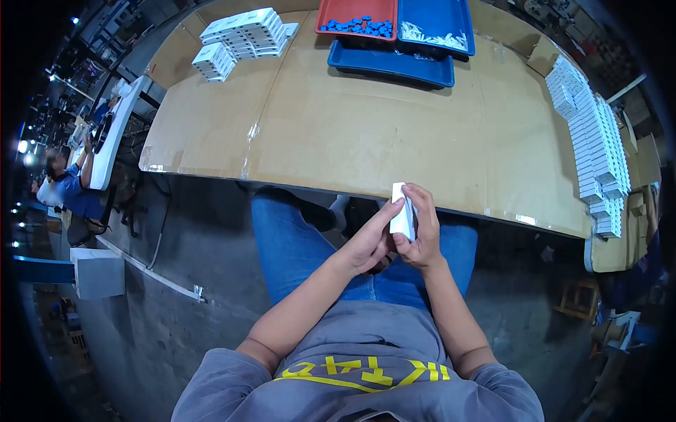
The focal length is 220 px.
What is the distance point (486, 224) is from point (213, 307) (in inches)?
72.08

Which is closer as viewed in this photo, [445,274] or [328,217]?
[445,274]

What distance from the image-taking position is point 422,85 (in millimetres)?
487

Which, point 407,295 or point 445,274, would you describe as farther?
point 407,295

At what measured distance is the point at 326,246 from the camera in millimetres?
549

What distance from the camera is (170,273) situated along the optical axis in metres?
1.268

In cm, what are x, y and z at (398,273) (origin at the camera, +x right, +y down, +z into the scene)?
(13.4, 14.0, 50.7)

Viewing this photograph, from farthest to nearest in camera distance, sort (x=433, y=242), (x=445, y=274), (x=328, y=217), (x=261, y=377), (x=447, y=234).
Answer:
(x=328, y=217) → (x=447, y=234) → (x=445, y=274) → (x=433, y=242) → (x=261, y=377)

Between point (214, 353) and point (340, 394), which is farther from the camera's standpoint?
point (214, 353)

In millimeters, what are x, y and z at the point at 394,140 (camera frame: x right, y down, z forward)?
(120, -181, 484)

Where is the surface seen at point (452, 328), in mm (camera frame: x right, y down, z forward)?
(214, 220, 348)

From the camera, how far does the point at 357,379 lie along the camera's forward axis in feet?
0.689

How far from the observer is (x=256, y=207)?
2.006 ft

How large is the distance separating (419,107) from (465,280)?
471mm

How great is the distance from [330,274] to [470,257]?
40.1cm

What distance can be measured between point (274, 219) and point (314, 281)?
0.273 meters

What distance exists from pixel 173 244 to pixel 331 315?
5.001ft

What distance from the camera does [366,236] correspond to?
32.0cm

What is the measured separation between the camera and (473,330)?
33.9 cm

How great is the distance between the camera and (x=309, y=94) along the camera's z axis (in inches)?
20.27

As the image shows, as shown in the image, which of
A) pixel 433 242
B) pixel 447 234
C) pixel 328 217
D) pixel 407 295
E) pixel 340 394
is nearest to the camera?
pixel 340 394

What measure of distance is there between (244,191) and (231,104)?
70.7 centimetres

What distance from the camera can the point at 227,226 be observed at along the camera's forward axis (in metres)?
1.199
